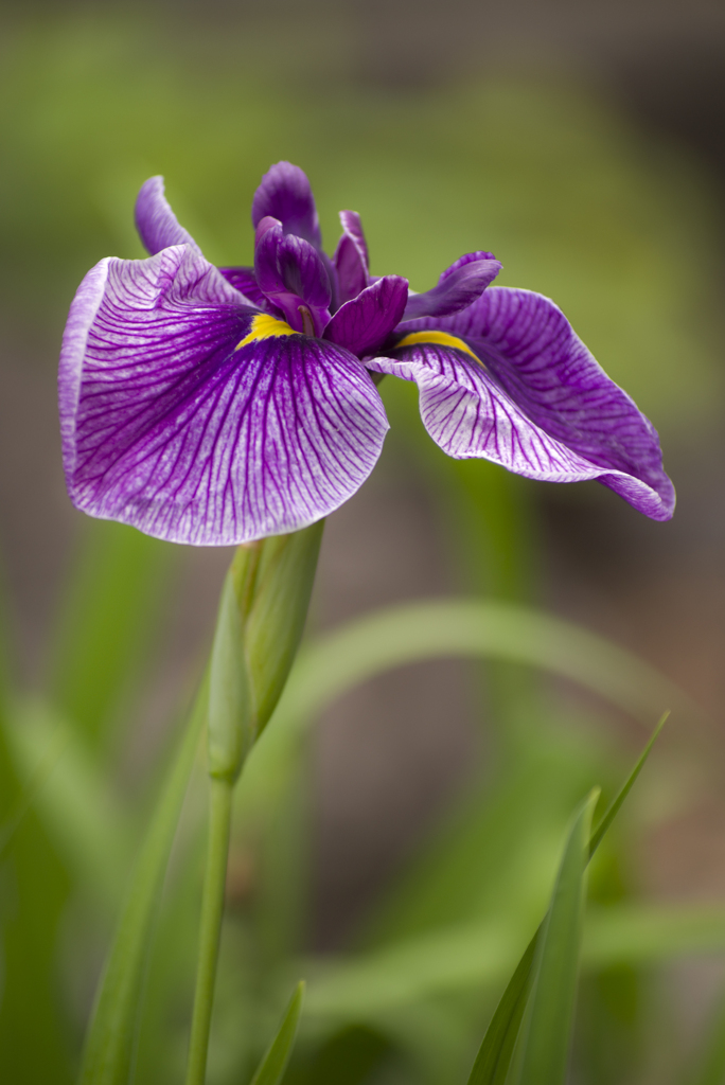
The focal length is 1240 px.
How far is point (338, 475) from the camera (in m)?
0.26
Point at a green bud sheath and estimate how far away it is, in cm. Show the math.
Location: (257, 640)
Opposite edges: (219, 777), (293, 532)
Size in the image = √((293 − 219)² + (777 − 532)²) = 256 px
Physical size ≈ 5.9 cm
Distance = focal length × physical size / size in the image = 1240 × 5.9 / 256 = 28.6 cm
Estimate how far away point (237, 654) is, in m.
0.28
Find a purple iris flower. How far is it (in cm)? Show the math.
Location: (303, 383)
Opposite edges: (59, 370), (637, 409)
Size in the image = √((637 − 59)² + (409 − 370)²) = 579 px
Physical size ≈ 12.5 cm
Distance = focal length × physical size / size in the image = 1240 × 12.5 / 579 = 26.8 cm
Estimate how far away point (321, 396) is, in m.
0.26
